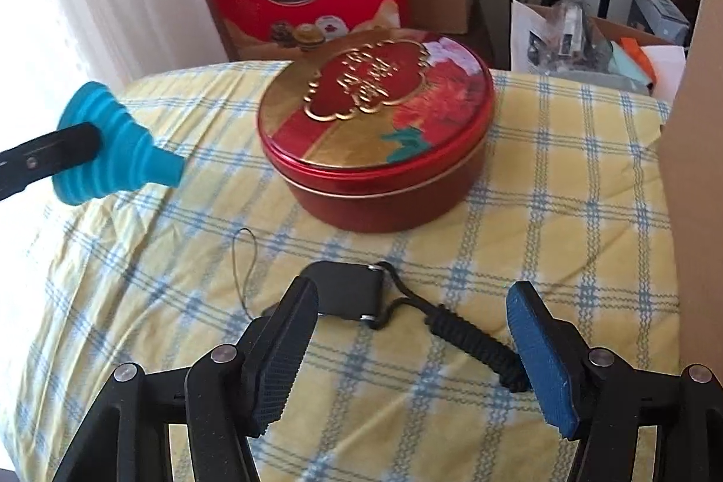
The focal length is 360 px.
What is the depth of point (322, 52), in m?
0.180
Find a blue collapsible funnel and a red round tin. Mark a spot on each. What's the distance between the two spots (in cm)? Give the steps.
Blue collapsible funnel: at (128, 160), depth ≈ 14.0 cm
Red round tin: at (373, 131), depth ≈ 13.9 cm
Difference in the image plane ≈ 12.7 cm
Depth difference = 14.0 - 13.9 = 0.1 cm
Straight-line distance = √(difference in the image plane² + depth difference²) = √(12.7² + 0.1²) = 12.7 cm
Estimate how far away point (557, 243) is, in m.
0.155
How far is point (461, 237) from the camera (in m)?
0.162
